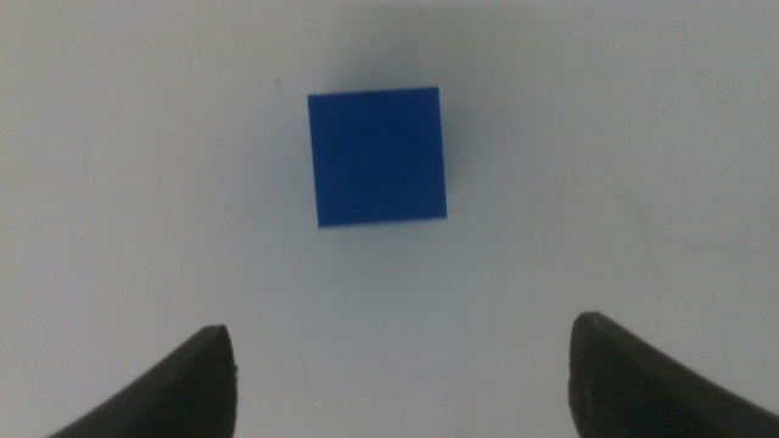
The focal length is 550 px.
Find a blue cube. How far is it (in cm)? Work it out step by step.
Position in the image: (377, 145)
Edge pixels: (312, 161), (442, 151)
Size in pixels = sqrt((442 - 312)**2 + (161 - 151)**2) = 130 px
True size ~ 4.9 cm
Depth = focal length * true size / size in pixels = 550 * 4.9 / 130 = 20.7 cm
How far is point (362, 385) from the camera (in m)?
0.269
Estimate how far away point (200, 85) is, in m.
0.255
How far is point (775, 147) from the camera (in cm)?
26.9
